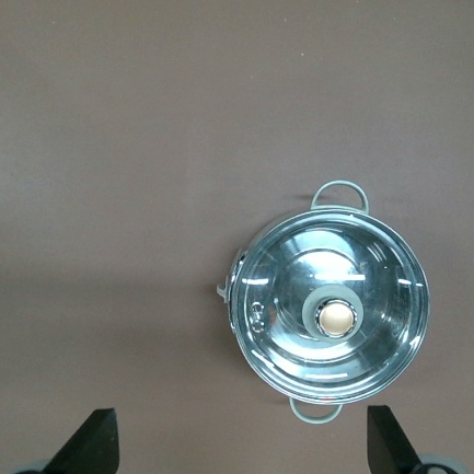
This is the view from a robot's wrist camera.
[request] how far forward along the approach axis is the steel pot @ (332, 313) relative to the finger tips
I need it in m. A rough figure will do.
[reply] approx. 0.30 m
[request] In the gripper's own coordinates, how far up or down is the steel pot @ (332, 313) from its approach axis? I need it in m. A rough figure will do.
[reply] 0.03 m down
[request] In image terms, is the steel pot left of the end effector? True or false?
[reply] false
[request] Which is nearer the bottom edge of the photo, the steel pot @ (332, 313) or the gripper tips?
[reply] the gripper tips
